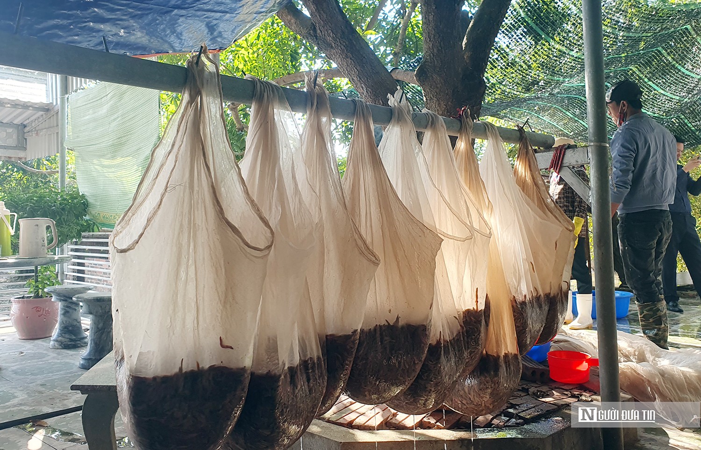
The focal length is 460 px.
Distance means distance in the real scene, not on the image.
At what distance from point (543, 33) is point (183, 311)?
13.9ft

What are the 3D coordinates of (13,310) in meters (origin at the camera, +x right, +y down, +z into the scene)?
(-4.08, 1.03, 5.59)

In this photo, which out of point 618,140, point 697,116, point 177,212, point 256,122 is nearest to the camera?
point 177,212

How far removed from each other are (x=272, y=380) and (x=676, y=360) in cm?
308

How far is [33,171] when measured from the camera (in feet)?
37.7

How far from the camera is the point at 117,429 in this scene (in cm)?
308

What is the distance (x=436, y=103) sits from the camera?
10.1 feet

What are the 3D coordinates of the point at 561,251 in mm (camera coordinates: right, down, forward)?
(837, 105, 1834)

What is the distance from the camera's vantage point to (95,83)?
23.3 feet

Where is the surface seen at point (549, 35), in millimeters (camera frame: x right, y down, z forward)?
(1779, -1691, 4137)

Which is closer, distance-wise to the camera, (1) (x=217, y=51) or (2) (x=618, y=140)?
(1) (x=217, y=51)

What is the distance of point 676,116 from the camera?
17.8 ft

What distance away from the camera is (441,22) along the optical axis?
298 centimetres

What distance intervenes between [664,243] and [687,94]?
248 cm

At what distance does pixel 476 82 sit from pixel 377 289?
219cm

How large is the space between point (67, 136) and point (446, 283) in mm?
6614

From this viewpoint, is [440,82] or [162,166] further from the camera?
[440,82]

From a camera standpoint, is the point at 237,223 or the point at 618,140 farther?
the point at 618,140

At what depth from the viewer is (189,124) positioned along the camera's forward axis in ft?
3.21

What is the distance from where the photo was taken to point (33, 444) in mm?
2820

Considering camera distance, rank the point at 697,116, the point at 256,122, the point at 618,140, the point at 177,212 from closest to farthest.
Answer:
the point at 177,212
the point at 256,122
the point at 618,140
the point at 697,116

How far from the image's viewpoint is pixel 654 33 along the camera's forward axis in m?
4.15

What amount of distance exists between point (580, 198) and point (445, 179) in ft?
13.2
